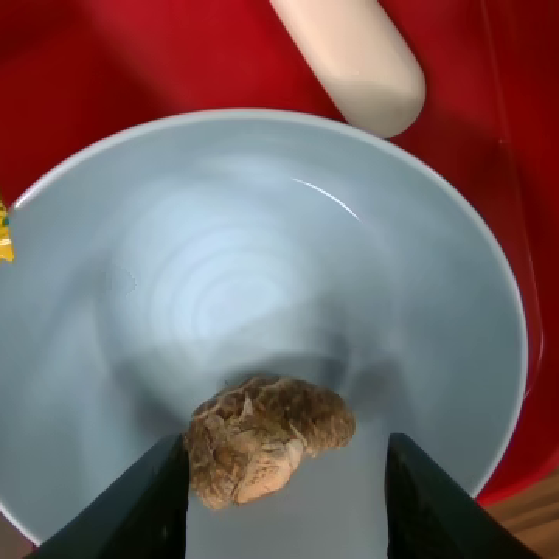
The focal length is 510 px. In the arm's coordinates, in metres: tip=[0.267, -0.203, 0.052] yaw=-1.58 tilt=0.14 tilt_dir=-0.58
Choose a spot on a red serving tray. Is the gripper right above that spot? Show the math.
Red serving tray: at (92, 67)
Going straight down, the gripper lands at: (272, 328)
Error right in the image ≈ -0.045 m
Error up in the image ≈ 0.072 m
Image right, in the arm's axes = (cos(yaw), sin(yaw)) = (cos(-1.58), sin(-1.58)) = (-0.009, -1.000)
Image up, in the arm's axes = (-sin(yaw), cos(yaw)) = (1.000, -0.009)
Move = error right * image right + error up * image up = -0.045 * (-0.009, -1.000) + 0.072 * (1.000, -0.009) = (0.072, 0.044) m
New position = tip + move = (0.267, -0.203) + (0.072, 0.044) = (0.339, -0.159) m
Distance to move = sqrt(0.072^2 + 0.044^2) = 0.084 m
Lined up (within 0.02 m)? 0.084 >= 0.02, so no
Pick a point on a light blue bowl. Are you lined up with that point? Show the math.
Light blue bowl: at (244, 243)
Going straight down, the gripper lands at: (272, 328)
Error right in the image ≈ -0.008 m
Error up in the image ≈ 0.026 m
Image right, in the arm's axes = (cos(yaw), sin(yaw)) = (cos(-1.58), sin(-1.58)) = (-0.009, -1.000)
Image up, in the arm's axes = (-sin(yaw), cos(yaw)) = (1.000, -0.009)
Move = error right * image right + error up * image up = -0.008 * (-0.009, -1.000) + 0.026 * (1.000, -0.009) = (0.026, 0.008) m
New position = tip + move = (0.267, -0.203) + (0.026, 0.008) = (0.293, -0.195) m
Distance to move = sqrt(0.026^2 + 0.008^2) = 0.027 m
Lined up (within 0.02 m)? 0.027 >= 0.02, so no
